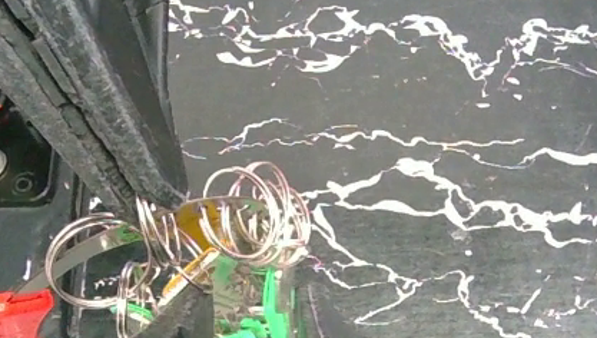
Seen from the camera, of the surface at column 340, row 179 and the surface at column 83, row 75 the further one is the surface at column 340, row 179.
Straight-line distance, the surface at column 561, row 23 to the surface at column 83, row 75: 386 mm.
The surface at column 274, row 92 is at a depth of 382 mm.
